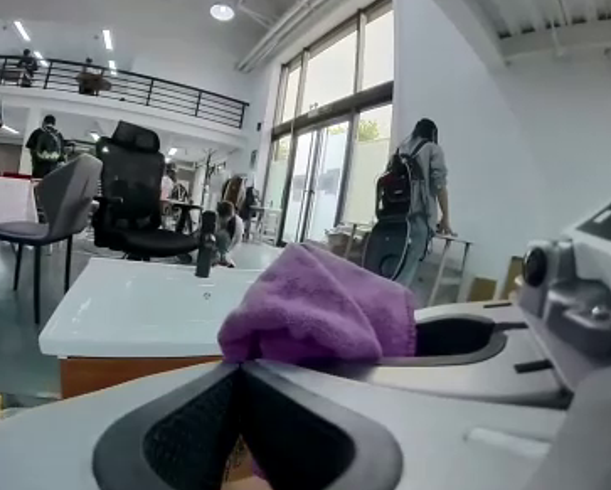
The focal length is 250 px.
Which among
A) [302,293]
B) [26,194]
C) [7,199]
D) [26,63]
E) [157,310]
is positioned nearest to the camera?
[302,293]

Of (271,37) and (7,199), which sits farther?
(271,37)

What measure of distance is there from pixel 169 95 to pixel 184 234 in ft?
16.962

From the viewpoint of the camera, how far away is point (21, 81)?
2651mm

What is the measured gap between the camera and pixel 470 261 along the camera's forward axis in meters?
2.242

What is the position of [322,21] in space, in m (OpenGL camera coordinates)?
(0.566, 4.261, -4.029)

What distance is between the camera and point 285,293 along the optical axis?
111 mm

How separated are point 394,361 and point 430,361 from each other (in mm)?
13

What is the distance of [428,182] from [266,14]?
553.2cm

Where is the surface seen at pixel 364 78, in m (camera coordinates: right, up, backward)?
(1.063, 2.649, -3.759)

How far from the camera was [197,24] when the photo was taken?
433.6 cm

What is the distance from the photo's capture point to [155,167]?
1.511m

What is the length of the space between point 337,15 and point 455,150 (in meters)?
3.698

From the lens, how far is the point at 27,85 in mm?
2794

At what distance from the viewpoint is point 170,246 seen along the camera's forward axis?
1.240 m

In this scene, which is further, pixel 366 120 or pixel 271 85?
pixel 271 85

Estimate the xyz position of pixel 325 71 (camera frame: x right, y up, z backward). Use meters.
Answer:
(0.538, 3.343, -4.471)

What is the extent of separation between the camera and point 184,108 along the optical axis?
5.012m

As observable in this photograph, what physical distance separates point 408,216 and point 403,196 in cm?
16.3

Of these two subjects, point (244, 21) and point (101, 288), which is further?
point (244, 21)

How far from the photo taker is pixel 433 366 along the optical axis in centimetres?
9.0

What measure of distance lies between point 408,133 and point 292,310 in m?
3.234

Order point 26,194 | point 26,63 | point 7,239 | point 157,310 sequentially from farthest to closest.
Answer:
point 26,63 → point 26,194 → point 7,239 → point 157,310
